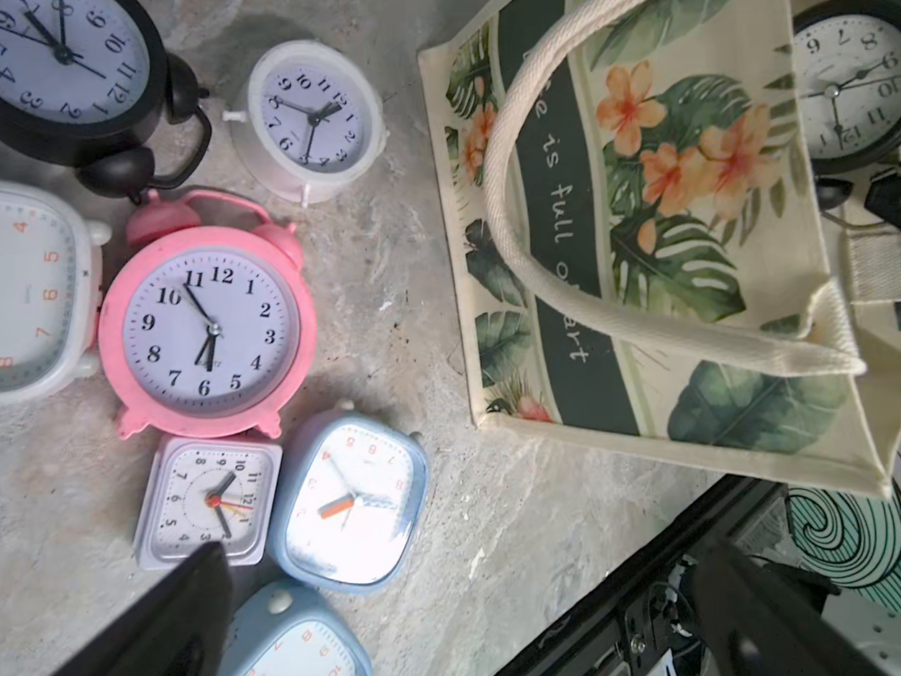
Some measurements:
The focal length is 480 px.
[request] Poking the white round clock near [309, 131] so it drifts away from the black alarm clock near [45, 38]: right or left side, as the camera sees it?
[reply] left
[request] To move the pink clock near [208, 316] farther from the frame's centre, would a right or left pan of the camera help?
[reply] right
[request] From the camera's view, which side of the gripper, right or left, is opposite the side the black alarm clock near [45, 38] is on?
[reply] right
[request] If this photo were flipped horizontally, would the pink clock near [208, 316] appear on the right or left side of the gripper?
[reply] right
